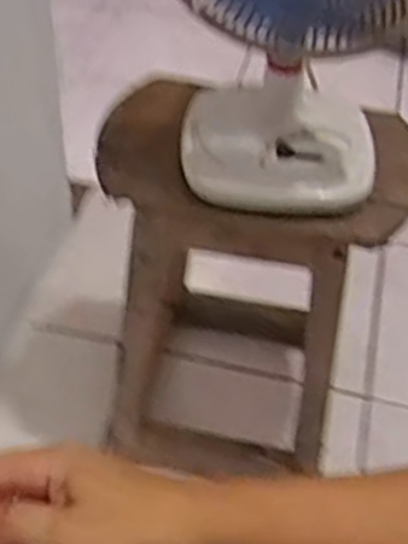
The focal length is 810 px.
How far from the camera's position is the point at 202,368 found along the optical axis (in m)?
1.077

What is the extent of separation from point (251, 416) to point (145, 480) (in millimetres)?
653

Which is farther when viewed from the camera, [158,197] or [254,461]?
[254,461]

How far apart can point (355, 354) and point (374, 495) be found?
62.8cm

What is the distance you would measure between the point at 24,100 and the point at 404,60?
0.857 meters

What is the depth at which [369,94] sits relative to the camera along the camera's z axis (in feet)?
5.393

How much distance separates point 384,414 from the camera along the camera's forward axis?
105.3 centimetres

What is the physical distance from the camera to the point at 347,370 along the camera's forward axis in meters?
1.058

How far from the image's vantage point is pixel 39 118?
3.434ft

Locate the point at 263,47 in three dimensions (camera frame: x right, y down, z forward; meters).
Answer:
(0.048, -0.179, 0.641)

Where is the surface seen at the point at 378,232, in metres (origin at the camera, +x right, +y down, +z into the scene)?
(0.146, -0.034, 0.684)

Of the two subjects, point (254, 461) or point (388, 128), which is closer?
point (388, 128)

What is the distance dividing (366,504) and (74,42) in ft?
5.502

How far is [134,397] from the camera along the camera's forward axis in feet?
2.931

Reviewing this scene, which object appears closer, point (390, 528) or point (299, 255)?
point (390, 528)

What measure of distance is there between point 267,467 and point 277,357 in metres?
0.204

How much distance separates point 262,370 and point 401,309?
25.9 cm

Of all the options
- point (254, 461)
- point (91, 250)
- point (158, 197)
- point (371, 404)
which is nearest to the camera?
point (158, 197)

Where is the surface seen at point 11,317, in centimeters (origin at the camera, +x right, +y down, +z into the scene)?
(-25.3, 6.0, 106.9)

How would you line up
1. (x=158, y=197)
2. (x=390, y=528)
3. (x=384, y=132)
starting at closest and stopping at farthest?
1. (x=390, y=528)
2. (x=158, y=197)
3. (x=384, y=132)

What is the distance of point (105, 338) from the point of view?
1129mm

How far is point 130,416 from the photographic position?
2.965ft

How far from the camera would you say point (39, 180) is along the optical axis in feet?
3.646
